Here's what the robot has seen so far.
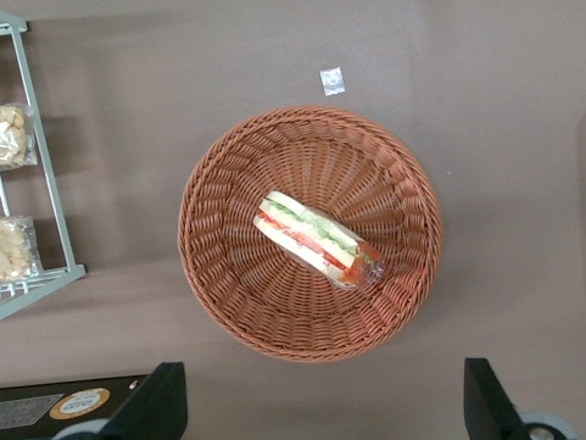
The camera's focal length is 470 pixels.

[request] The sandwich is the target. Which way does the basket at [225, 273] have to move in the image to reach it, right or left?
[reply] Right.
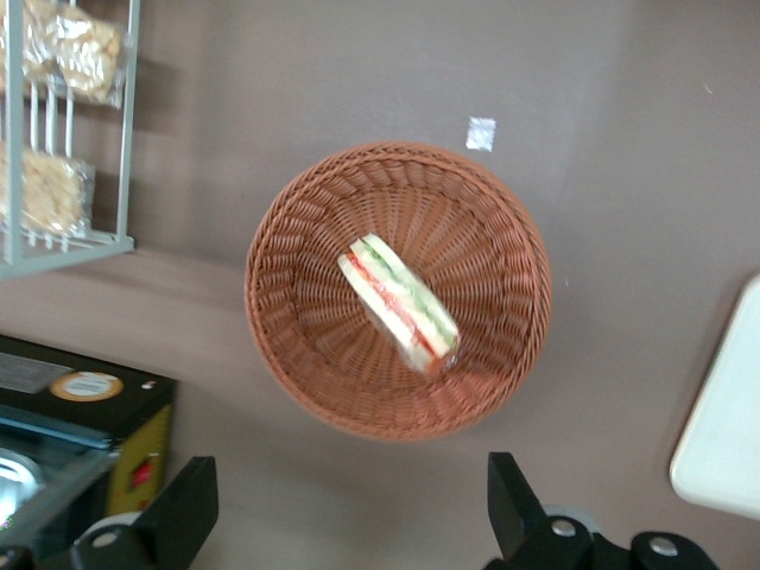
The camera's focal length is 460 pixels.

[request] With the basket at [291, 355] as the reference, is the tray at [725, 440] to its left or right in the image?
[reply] Right.
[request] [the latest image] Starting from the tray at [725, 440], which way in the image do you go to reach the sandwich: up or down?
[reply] Up.
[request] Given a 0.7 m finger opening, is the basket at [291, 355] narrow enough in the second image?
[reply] Yes.
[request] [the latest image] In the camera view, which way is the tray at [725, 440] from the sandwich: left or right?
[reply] Right.
